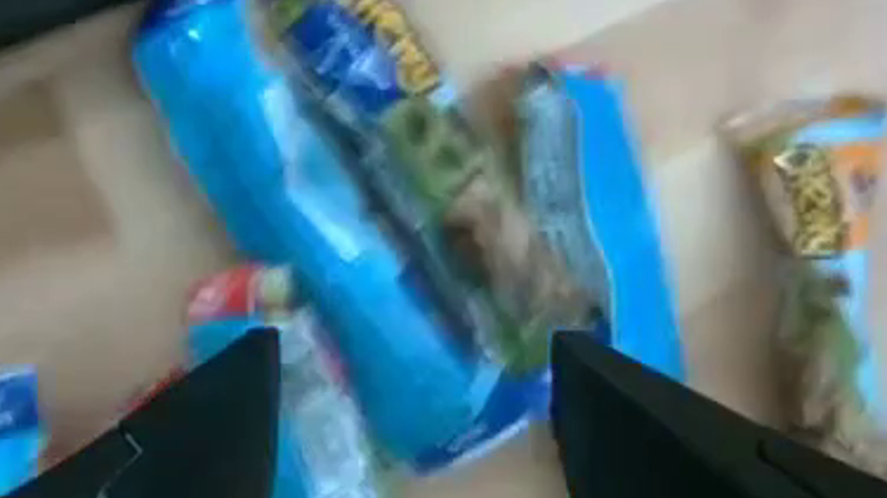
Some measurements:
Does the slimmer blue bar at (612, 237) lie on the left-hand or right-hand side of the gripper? right
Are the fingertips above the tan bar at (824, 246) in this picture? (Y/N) N
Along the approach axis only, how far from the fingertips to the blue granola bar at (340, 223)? 6.6 centimeters
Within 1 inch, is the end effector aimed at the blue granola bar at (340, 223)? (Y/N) Y
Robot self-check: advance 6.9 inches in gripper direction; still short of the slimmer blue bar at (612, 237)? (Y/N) N
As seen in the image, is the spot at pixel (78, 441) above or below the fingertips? below
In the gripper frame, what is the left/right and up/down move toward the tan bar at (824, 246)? 12.5 centimeters to the right, then 2.3 centimeters down
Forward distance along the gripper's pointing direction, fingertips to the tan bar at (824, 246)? 10.4 centimeters
